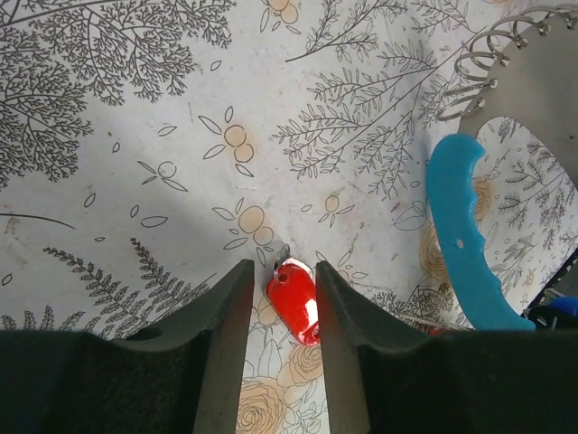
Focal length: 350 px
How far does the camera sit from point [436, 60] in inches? 8 inches
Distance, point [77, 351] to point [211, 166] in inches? 5 inches
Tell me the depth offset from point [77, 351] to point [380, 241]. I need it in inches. 6 inches
